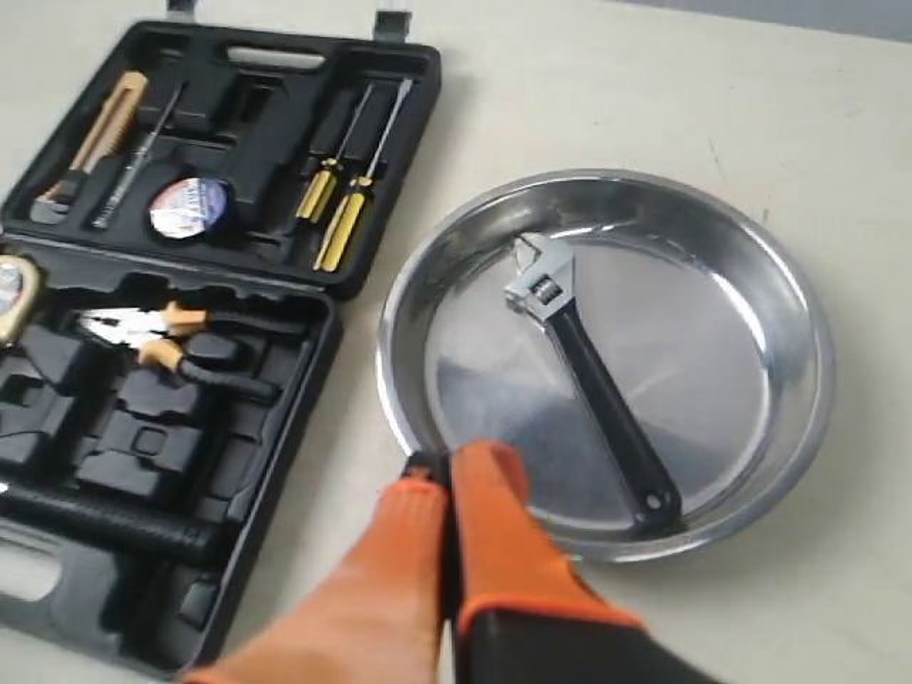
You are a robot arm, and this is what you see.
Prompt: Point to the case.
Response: (x=287, y=413)

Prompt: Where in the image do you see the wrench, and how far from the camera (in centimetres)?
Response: (x=593, y=378), 40 cm

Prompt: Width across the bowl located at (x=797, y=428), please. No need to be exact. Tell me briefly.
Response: 24 cm or so.

